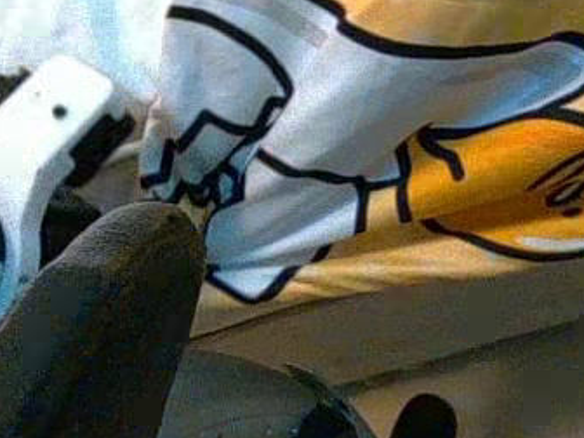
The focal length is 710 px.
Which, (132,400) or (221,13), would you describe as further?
(221,13)

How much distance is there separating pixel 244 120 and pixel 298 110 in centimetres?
4.5

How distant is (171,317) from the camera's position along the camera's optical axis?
9.4 cm

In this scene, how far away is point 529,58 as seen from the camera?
0.26 metres

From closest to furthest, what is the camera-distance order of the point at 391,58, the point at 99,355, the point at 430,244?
the point at 99,355
the point at 391,58
the point at 430,244

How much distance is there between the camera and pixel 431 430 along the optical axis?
0.71 metres

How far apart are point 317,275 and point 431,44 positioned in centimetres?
13.4

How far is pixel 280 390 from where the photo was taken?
436 millimetres

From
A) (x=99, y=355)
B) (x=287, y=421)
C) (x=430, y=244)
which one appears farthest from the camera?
(x=287, y=421)

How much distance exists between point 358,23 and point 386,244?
0.11 metres

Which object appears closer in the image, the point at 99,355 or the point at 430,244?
the point at 99,355

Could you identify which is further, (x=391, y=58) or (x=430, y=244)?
(x=430, y=244)

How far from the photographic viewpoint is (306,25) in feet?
0.96

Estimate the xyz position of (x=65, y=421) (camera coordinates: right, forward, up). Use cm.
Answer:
(-2.0, 6.5, -1.8)

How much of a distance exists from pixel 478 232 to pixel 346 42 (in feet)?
0.37

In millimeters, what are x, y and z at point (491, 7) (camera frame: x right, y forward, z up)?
(73, 250, 78)

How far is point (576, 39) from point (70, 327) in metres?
0.24

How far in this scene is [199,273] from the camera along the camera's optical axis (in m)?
0.11

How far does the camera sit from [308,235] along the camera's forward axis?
1.103 feet

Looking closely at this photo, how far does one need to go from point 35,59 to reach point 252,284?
149mm

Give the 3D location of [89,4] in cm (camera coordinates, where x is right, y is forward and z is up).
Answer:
(-9.3, 32.9, 10.0)

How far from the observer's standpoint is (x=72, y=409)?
66mm

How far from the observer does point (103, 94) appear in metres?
0.32
